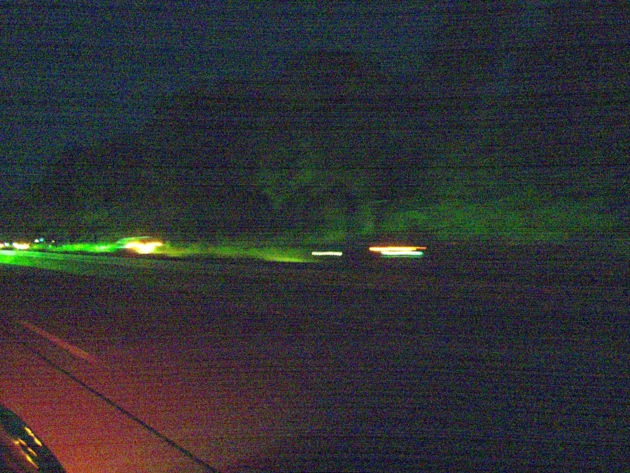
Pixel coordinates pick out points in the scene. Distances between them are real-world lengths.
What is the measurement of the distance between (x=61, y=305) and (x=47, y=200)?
79514 mm

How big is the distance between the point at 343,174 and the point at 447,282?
65.1 ft

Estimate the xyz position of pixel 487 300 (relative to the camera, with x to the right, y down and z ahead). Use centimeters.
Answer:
(281, 101, 626)

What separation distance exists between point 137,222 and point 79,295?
166 feet

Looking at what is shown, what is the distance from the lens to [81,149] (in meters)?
74.4

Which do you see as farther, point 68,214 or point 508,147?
point 68,214

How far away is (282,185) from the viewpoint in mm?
35057

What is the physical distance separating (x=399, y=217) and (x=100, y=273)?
20.7 m

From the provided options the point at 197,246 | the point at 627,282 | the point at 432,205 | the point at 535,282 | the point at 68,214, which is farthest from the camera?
the point at 68,214

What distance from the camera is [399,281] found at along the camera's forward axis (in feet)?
23.1

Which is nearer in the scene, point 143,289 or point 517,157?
point 143,289

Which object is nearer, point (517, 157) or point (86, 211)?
point (517, 157)

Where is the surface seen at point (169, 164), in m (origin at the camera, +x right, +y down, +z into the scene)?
(-15.98, -7.78, 44.16)

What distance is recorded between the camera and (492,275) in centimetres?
631

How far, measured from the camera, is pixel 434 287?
658cm

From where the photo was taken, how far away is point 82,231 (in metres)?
71.1

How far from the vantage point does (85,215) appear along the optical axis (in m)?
57.6

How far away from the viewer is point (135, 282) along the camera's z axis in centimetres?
1376

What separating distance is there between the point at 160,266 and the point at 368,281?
8.34 metres

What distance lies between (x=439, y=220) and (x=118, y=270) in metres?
22.4

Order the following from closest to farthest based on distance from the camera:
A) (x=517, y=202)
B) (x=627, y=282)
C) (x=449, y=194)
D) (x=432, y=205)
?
(x=627, y=282)
(x=517, y=202)
(x=449, y=194)
(x=432, y=205)

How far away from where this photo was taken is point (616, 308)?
489cm

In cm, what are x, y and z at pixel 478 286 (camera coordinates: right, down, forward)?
(260, 77, 611)
